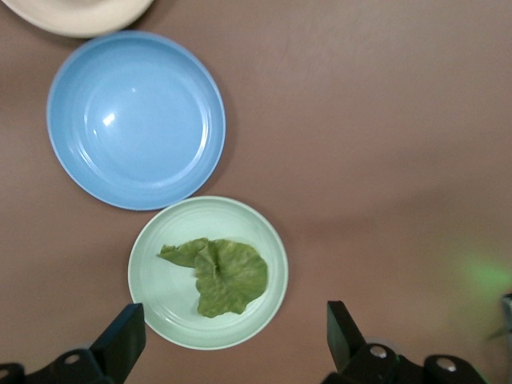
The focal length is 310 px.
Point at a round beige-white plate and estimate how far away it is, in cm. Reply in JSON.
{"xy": [84, 19], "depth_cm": 32.5}
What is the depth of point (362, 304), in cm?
40.8
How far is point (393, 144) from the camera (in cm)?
38.7
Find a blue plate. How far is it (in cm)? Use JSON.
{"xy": [136, 118], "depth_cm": 35.0}
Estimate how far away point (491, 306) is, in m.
0.423
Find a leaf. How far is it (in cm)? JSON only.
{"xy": [182, 255], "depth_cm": 36.6}
